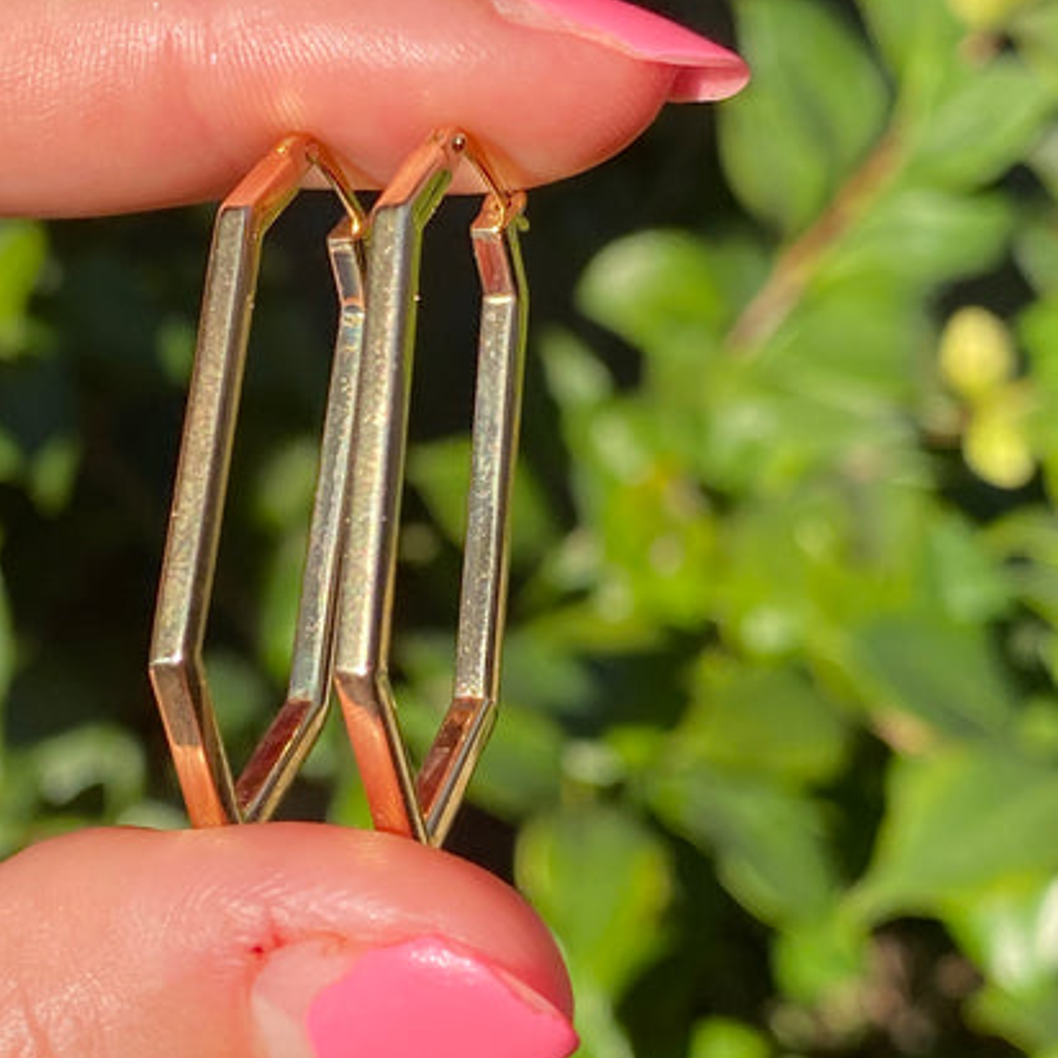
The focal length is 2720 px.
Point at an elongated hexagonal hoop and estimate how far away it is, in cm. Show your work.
Location: (386, 491)
Opposite edges: (412, 835), (448, 132)
Size in pixels = sqrt((448 - 412)**2 + (835 - 132)**2) = 704 px
True size ~ 3.7 cm
Depth = focal length * true size / size in pixels = 2720 * 3.7 / 704 = 14.3 cm
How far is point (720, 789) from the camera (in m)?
0.188
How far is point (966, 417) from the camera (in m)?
0.199
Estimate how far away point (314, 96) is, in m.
0.165
